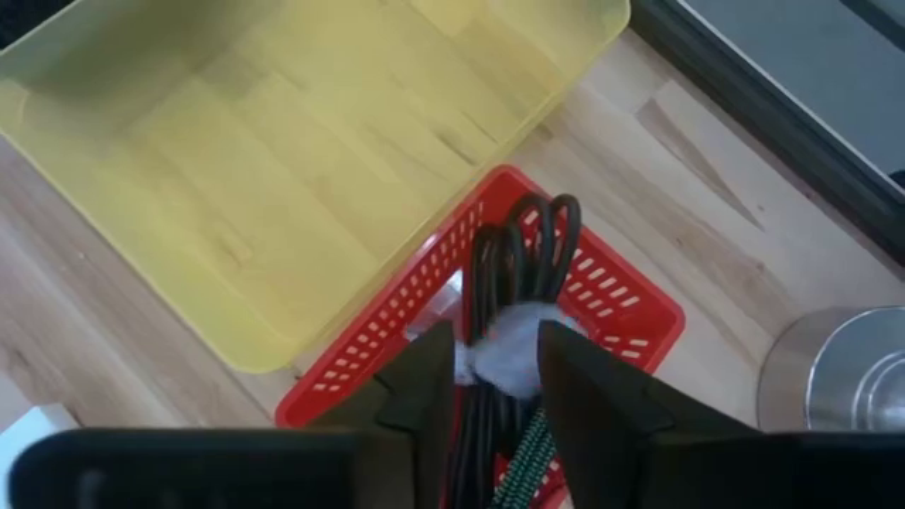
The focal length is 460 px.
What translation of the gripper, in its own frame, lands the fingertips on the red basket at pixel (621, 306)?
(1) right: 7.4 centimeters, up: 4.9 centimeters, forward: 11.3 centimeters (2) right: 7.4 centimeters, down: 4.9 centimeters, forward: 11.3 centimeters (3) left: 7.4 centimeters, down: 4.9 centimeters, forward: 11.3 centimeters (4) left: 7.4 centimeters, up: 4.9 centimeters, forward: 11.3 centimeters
2

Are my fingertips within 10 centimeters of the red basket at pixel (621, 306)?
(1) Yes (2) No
2

